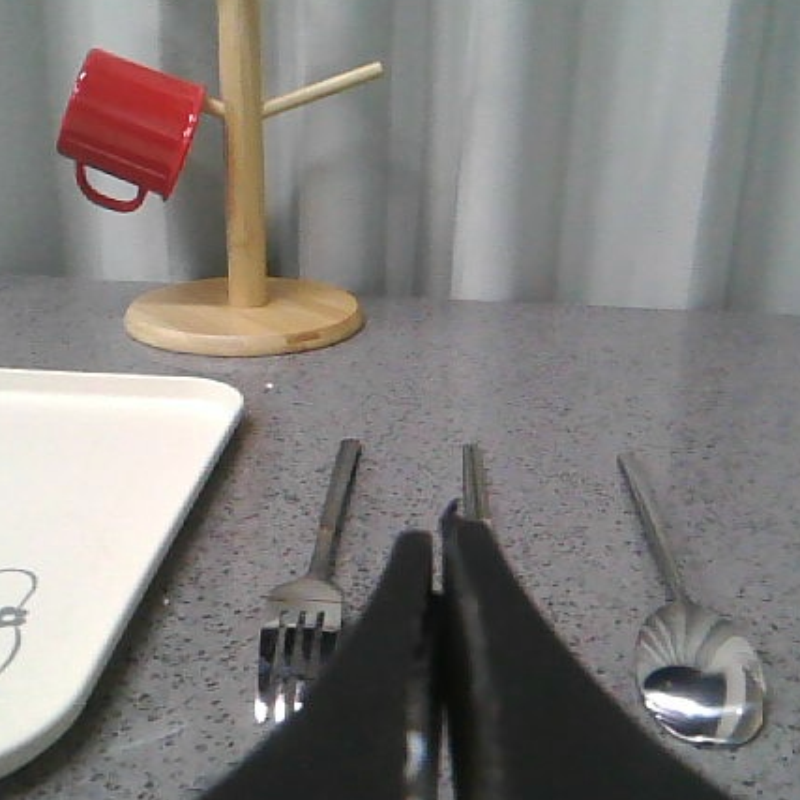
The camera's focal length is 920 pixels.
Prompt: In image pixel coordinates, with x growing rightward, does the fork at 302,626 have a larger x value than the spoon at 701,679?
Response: no

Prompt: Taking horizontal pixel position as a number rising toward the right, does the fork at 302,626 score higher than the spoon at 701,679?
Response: no

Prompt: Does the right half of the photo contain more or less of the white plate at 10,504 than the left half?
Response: less

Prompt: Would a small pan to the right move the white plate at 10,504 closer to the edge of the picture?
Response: yes

